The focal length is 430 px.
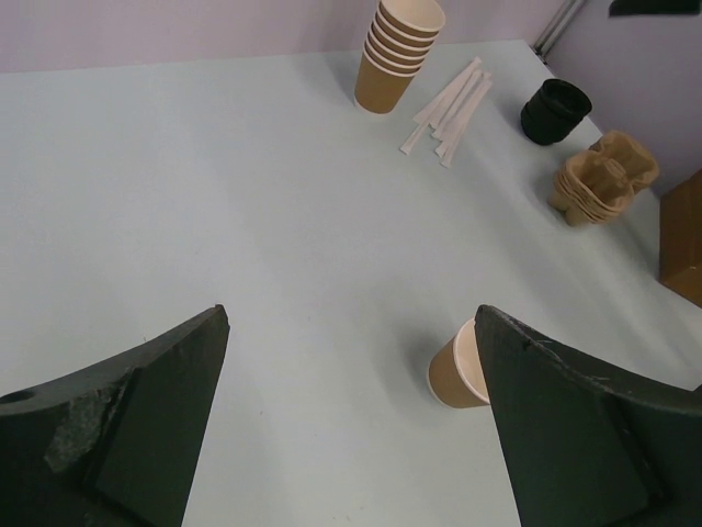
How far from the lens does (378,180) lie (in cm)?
59.0

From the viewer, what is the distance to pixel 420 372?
474 mm

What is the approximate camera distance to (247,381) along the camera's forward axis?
0.415m

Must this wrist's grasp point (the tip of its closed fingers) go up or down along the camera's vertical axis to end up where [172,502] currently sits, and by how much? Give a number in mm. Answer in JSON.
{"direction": "down", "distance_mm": 41}

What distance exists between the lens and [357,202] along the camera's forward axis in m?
0.561

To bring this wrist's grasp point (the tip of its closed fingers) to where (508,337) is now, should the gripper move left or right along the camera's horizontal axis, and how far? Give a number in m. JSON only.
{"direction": "right", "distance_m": 0.045}

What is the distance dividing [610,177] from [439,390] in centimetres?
45.0

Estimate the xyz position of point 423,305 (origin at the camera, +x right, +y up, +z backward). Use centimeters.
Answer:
(8.3, -4.7, -51.6)

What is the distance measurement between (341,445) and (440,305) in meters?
0.203

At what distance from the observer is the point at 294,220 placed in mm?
519

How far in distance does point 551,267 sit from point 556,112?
0.269 m

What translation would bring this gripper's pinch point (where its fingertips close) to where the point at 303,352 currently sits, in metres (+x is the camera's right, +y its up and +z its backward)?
(-0.051, -0.071, -0.295)

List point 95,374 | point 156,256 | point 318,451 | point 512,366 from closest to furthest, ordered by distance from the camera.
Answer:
point 95,374
point 512,366
point 318,451
point 156,256

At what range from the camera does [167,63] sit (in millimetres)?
582

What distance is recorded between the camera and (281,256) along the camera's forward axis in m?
0.491

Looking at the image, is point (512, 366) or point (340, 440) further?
point (340, 440)

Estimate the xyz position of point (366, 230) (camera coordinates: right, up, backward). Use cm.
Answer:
(1.5, 4.7, -54.4)

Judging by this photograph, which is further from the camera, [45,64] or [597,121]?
[597,121]

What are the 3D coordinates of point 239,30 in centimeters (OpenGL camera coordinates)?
(-16.1, 33.1, -59.5)

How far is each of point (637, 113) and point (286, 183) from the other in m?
0.729

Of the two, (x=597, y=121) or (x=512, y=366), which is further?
(x=597, y=121)

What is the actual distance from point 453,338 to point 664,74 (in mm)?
730

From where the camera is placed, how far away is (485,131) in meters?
0.714

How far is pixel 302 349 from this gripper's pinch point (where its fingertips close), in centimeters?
30.9

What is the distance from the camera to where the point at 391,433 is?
43.2cm

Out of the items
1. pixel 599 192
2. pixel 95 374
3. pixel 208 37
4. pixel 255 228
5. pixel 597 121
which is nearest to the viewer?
pixel 95 374

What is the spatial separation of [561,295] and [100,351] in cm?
55.8
